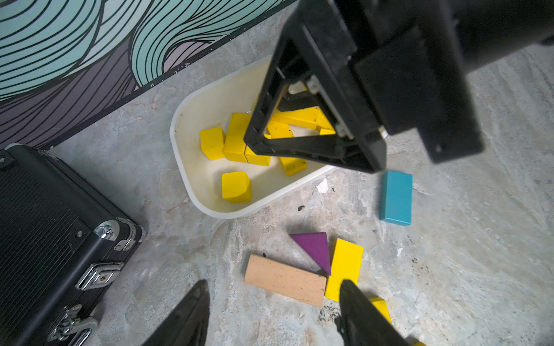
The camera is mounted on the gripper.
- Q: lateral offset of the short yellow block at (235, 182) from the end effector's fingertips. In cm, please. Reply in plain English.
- The lateral offset of the short yellow block at (235, 182) from the gripper fingertips is 4.6 cm to the left.
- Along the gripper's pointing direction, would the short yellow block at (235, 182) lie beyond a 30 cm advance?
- no
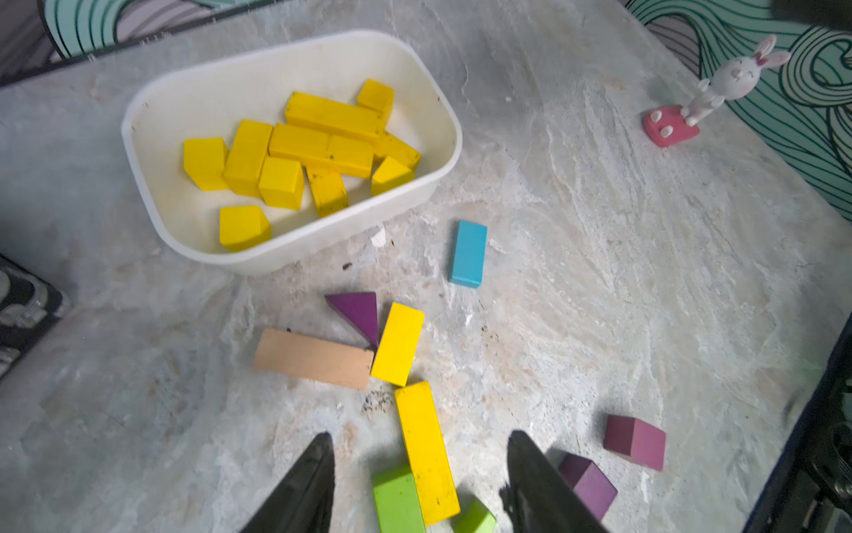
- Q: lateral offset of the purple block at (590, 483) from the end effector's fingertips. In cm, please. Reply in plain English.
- The lateral offset of the purple block at (590, 483) from the gripper fingertips is 13.0 cm to the right.
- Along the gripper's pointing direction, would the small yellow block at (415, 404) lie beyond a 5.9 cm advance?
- yes
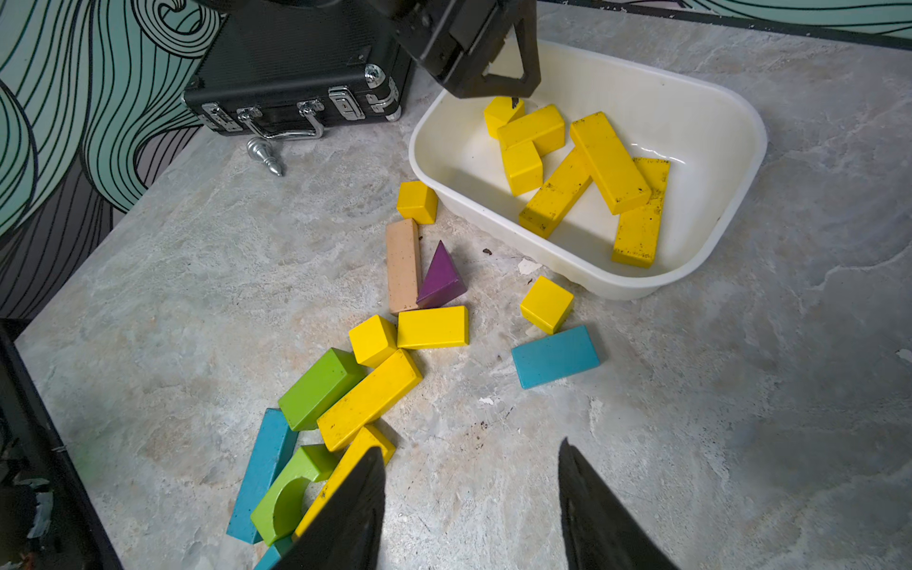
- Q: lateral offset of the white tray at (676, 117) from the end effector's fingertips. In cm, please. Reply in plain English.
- The lateral offset of the white tray from the gripper fingertips is 16.9 cm to the right.
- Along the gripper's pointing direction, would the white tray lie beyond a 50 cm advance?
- no
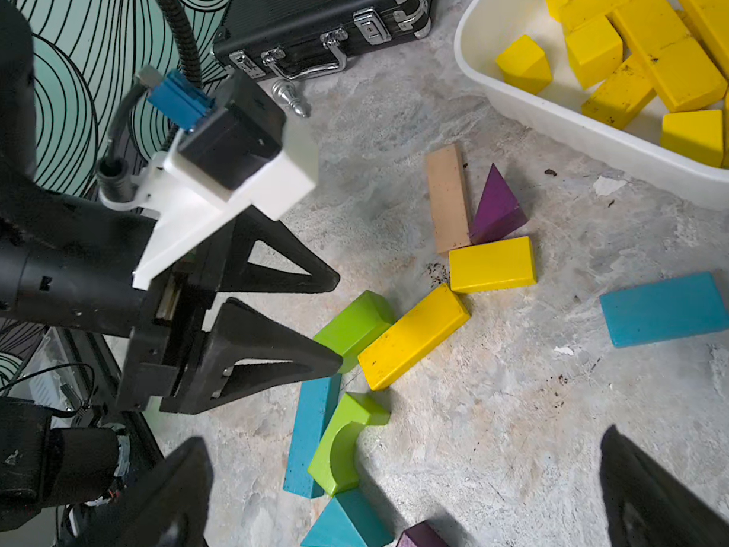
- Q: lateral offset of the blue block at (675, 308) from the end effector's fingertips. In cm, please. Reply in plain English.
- The lateral offset of the blue block at (675, 308) from the gripper fingertips is 16.0 cm to the right.
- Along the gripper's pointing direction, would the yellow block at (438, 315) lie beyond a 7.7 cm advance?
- yes
